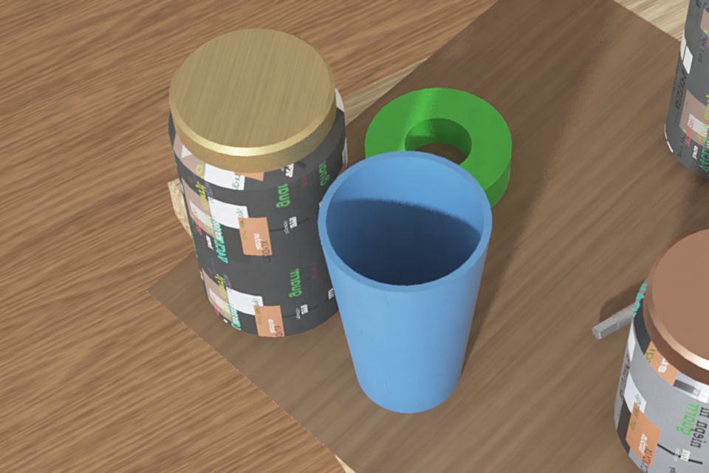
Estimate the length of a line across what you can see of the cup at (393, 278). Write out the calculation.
True span ≈ 6.3 cm
Endpoints: (327, 264), (477, 296)
Apparent span = √((477 − 327)² + (296 − 264)²) = 153 px
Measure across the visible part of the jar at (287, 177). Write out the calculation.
True span ≈ 6.9 cm
Endpoints: (183, 200), (347, 164)
Apparent span = √((347 − 183)² + (200 − 164)²) = 168 px
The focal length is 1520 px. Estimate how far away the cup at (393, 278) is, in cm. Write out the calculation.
Distance from the camera = focal length × true span ÷ apparent span = 1520 × 6.3 ÷ 153 = 62.6 cm
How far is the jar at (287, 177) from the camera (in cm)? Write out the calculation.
Distance from the camera = focal length × true span ÷ apparent span = 1520 × 6.9 ÷ 168 = 62.4 cm
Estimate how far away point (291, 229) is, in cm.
61.7
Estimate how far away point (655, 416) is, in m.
0.598
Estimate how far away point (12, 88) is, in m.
1.888
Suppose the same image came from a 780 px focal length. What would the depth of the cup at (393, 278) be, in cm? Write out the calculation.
Distance from the camera = focal length × true span ÷ apparent span = 780 × 6.3 ÷ 153 = 32.1 cm
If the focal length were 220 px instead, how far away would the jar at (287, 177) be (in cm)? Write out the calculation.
Distance from the camera = focal length × true span ÷ apparent span = 220 × 6.9 ÷ 168 = 9.0 cm
